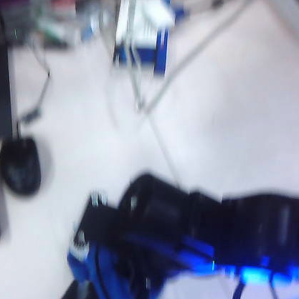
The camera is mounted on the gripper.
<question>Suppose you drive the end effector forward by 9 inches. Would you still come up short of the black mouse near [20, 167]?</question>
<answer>Yes.</answer>
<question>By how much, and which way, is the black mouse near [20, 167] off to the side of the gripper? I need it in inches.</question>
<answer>left: 5.4</answer>
